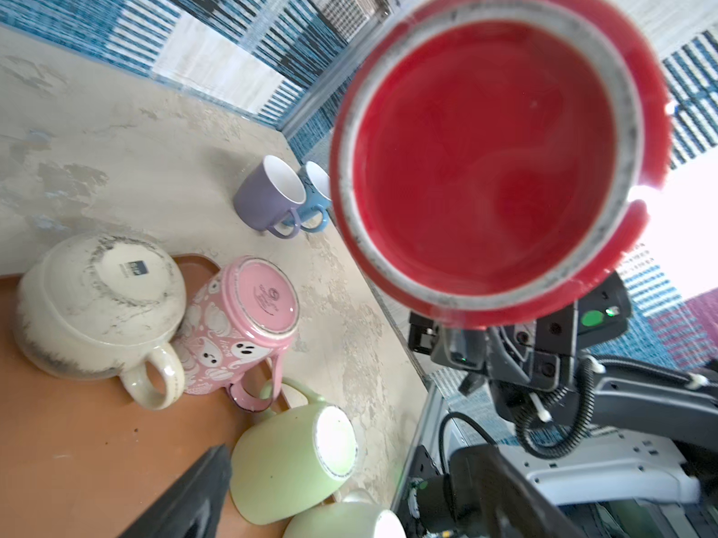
If the gripper was sweeping leftward in the camera view to line up with the pink patterned mug near (239, 326) and stopped now, which describes its error, overshot or stopped short?
=> Stopped short
Is the green mug near (293, 455) the wrong answer to 'which is more to the right in this image, the green mug near (293, 455) or the cream mug near (103, 292)?'
=> No
For someone standing opposite the camera and facing it, is the cream mug near (103, 292) to their right or left of the pink patterned mug near (239, 326)?
=> Right
In pixel coordinates where y counts downward from the top row, which of the cream mug near (103, 292) or the green mug near (293, 455) has the larger y value?
=> The green mug
In a NumPy image array indexed as img[row, col] with row 0 at the top, is the row index of the green mug near (293, 455) larger than that of the cream mug near (103, 292)?
=> Yes
